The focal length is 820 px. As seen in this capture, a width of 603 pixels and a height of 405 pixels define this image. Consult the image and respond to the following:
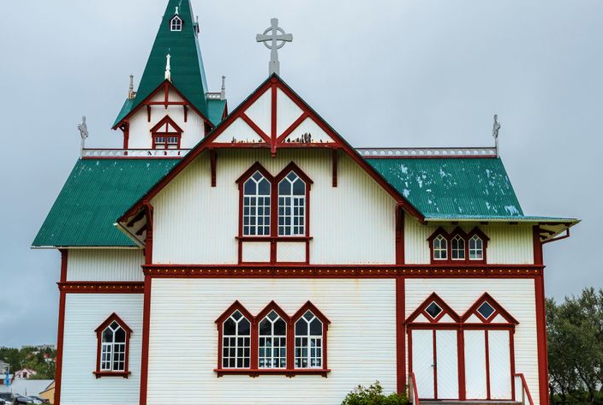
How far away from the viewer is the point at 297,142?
79.3 feet

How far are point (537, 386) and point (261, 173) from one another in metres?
10.2

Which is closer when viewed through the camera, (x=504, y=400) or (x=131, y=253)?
(x=504, y=400)

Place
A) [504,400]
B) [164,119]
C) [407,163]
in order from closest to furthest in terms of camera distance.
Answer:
[504,400], [407,163], [164,119]

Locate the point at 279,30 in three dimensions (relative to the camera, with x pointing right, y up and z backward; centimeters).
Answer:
(-67, 528, -2509)

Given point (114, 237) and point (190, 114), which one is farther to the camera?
point (190, 114)

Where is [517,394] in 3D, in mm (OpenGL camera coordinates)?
(6202, -5502, -23565)

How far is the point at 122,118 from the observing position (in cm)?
3974

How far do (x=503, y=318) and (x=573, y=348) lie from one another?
39.2ft

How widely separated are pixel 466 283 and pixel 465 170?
4833 millimetres

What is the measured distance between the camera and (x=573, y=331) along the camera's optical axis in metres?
34.2

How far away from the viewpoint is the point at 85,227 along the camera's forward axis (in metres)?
28.6

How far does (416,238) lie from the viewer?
24525 mm

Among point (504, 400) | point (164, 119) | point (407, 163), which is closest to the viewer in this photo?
point (504, 400)

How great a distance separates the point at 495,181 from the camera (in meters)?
27.1

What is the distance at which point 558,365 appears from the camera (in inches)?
1378

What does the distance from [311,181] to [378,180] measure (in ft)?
6.65

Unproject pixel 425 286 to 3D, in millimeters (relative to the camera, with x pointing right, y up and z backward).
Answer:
(3657, -2480, -24253)

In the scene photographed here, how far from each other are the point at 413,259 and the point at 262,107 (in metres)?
6.37

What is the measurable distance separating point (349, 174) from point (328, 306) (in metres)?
4.04

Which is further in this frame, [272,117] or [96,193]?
[96,193]

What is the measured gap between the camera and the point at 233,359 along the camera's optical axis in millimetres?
23970

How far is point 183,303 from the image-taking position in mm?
24187
